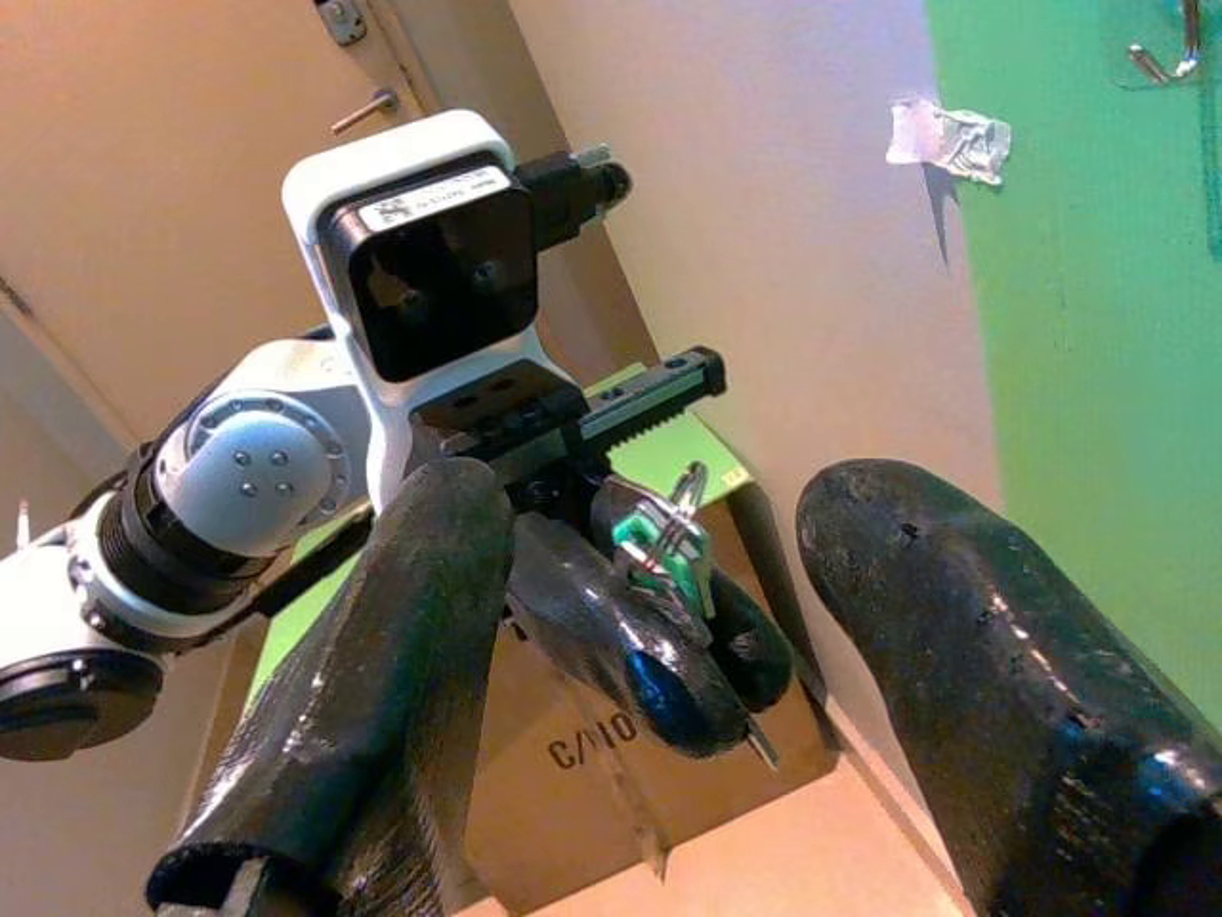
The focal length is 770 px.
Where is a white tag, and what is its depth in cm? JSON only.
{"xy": [413, 205], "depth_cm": 15.5}
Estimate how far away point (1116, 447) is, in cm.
28.1
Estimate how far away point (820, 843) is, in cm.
93.5
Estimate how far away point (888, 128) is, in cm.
33.0
